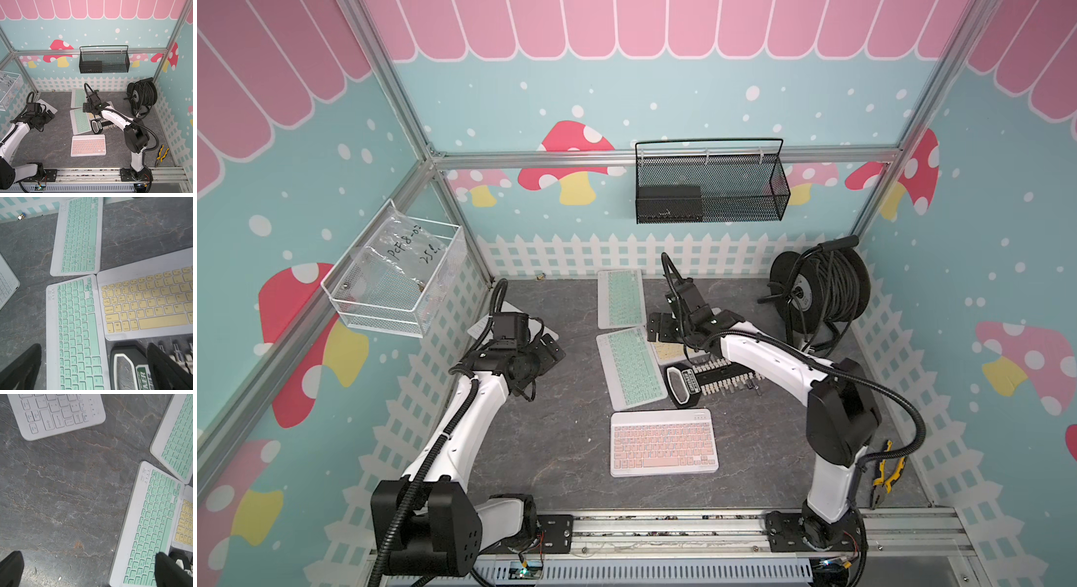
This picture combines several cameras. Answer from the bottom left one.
The white keypad at (53, 401) is how far from the camera? A rough figure will do. Say it as you would aloud.
eight inches
For this image, determine the depth of the point at (146, 480). A rough figure will do. Say it as you would aloud.
twelve inches
Please estimate how far the white keypad at (53, 401) lies from the point at (22, 474). A rough figure will do. Say it as you would aloud.
five inches
distance camera the point at (47, 562)
A rough figure will do. Say it as you would aloud.
nine inches
